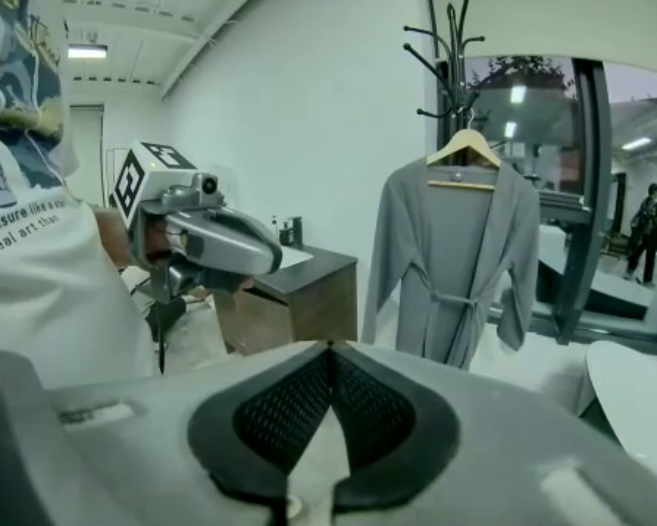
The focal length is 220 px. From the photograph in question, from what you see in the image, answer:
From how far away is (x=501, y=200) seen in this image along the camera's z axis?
0.475m

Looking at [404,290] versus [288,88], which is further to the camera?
[288,88]

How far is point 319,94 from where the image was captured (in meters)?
0.932

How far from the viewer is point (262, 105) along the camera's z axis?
3.898ft

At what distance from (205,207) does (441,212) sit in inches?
21.87

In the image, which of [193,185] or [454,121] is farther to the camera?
[454,121]

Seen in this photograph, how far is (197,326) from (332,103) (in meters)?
1.719

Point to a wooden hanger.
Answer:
(463, 155)

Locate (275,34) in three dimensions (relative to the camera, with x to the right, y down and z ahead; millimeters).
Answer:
(-365, -1481, 983)

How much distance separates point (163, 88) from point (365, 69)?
3375 mm

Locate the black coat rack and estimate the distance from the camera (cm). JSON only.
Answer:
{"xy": [449, 46], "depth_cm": 42.8}

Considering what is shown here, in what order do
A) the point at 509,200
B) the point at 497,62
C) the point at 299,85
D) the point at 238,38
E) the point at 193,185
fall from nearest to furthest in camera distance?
the point at 193,185 < the point at 509,200 < the point at 497,62 < the point at 299,85 < the point at 238,38

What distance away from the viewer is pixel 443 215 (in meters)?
0.548

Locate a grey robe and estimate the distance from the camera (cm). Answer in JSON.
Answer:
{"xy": [457, 259], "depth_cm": 57.2}

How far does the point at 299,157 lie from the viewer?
111.1 centimetres

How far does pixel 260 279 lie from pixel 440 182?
2.283 ft

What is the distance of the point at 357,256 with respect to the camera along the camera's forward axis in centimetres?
106.2

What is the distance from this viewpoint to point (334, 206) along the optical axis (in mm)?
1061

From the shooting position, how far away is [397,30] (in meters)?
0.620

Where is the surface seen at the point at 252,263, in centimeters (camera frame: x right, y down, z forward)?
(-6.4, 0.2, 18.2)
